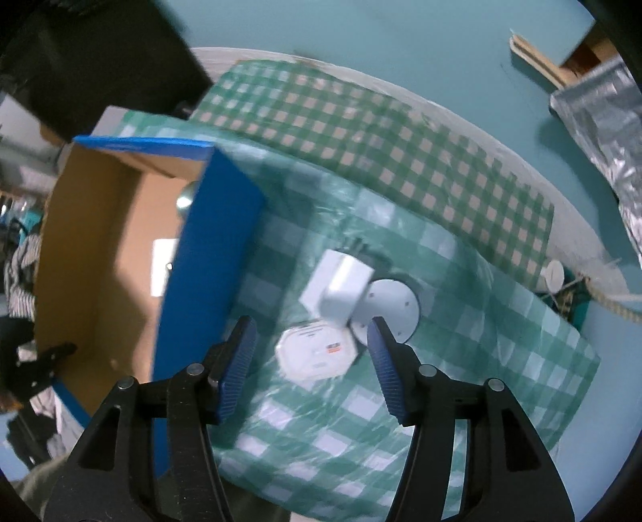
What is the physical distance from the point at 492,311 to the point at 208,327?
0.905 feet

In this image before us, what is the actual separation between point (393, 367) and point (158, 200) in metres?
0.297

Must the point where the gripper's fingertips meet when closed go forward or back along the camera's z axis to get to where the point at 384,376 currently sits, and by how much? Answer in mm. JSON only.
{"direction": "back", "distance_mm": 41}

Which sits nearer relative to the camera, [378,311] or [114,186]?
[378,311]

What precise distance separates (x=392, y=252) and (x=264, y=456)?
0.270 meters

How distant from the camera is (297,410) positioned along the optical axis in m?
0.220

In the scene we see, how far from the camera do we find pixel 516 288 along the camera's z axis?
0.649 ft

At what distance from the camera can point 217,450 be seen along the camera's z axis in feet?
0.736

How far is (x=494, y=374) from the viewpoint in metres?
0.195

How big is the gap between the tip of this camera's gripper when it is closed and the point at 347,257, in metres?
0.065

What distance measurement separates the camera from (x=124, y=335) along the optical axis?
24.7 cm

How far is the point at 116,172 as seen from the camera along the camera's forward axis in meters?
0.235

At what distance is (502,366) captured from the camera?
0.194 m

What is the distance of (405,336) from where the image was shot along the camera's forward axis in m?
0.186

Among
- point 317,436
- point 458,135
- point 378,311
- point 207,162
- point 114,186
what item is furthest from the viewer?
point 458,135

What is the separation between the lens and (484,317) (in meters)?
0.202

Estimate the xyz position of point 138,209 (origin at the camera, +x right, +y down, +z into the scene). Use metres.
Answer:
(-0.221, -0.065, 0.256)

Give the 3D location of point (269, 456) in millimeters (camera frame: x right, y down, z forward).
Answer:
(-49, 228, 218)

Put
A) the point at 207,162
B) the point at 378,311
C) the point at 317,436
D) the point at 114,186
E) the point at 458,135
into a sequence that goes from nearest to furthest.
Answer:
the point at 207,162, the point at 378,311, the point at 317,436, the point at 114,186, the point at 458,135

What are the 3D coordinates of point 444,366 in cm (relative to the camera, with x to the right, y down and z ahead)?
(13.4, 10.7, 20.5)

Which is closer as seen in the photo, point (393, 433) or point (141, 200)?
point (393, 433)

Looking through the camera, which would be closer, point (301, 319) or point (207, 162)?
point (207, 162)

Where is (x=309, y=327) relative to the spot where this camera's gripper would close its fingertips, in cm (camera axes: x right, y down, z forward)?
(-0.2, 2.0, 7.6)

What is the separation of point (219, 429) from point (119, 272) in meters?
0.235

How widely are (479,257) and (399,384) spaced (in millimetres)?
198

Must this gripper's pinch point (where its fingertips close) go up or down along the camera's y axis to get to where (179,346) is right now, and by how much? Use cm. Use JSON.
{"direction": "down", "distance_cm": 2.7}

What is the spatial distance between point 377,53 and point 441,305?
1.977 ft
